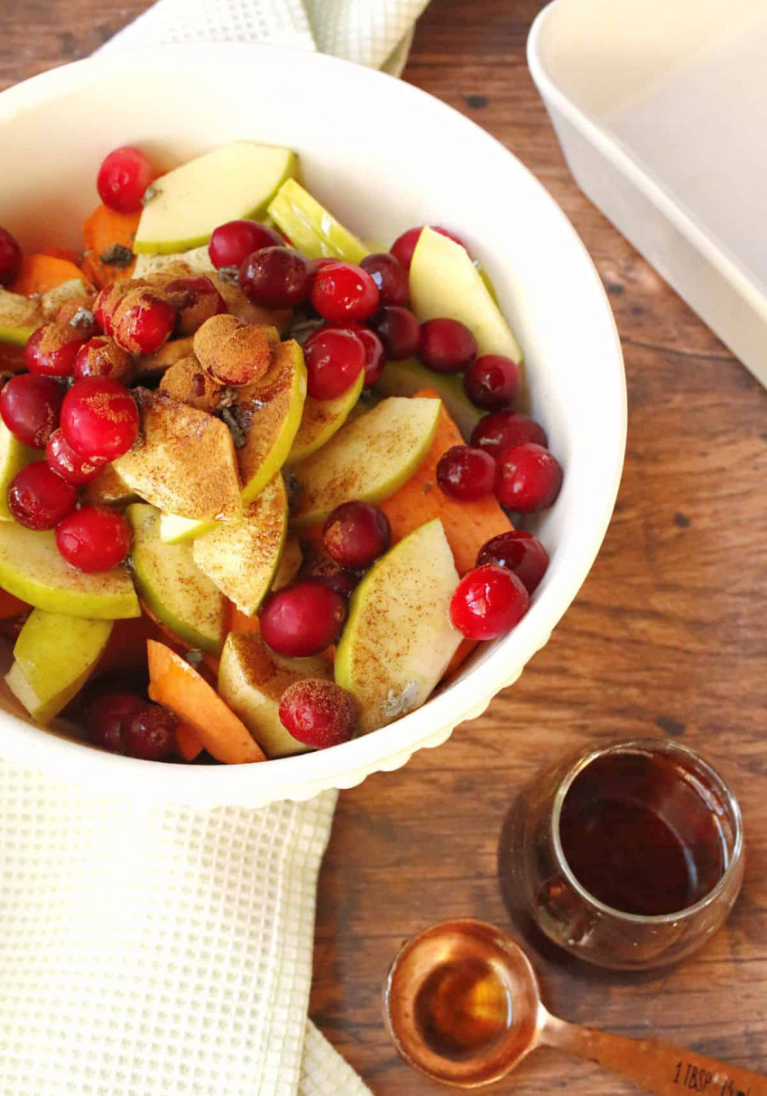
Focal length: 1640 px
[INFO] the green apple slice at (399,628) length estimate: 5 centimeters
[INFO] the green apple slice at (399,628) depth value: 36 centimeters
